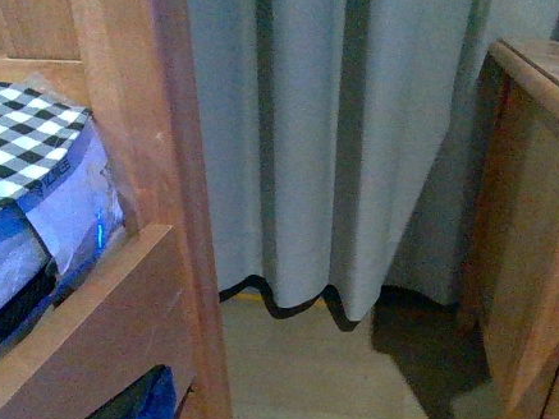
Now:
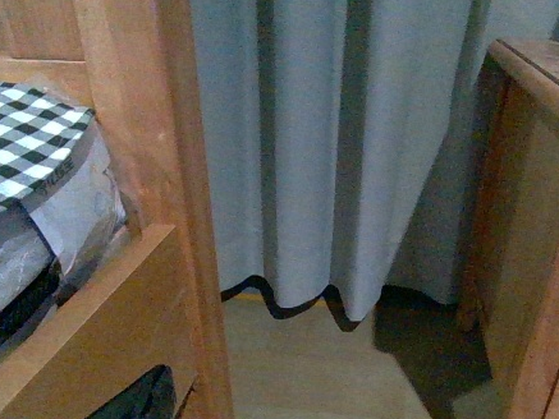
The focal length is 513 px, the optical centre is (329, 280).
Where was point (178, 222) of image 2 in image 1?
[175, 222]
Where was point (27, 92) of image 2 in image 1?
[23, 92]
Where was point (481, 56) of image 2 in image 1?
[481, 57]
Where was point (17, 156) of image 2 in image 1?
[13, 156]
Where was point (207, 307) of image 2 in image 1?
[206, 307]
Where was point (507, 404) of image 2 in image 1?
[505, 404]
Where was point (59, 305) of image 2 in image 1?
[55, 306]
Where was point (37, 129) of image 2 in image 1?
[33, 129]
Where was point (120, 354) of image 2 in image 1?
[117, 355]
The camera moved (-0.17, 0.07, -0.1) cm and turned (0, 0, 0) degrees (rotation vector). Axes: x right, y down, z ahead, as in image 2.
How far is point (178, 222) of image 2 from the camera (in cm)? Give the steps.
Same point in image 1: (175, 222)
Lens distortion: small
Corrected for the turn = (175, 222) rotated by (0, 0, 0) degrees = (175, 222)
Parallax in x = 175 - 178 = -3 px, too small to triangulate
Estimated depth ≈ 40.9 cm
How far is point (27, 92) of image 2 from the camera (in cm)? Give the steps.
Same point in image 1: (23, 92)
Lens distortion: small
Corrected for the turn = (23, 92) rotated by (0, 0, 0) degrees = (23, 92)
Parallax in x = 23 - 27 = -4 px, too small to triangulate
Estimated depth ≈ 35.5 cm
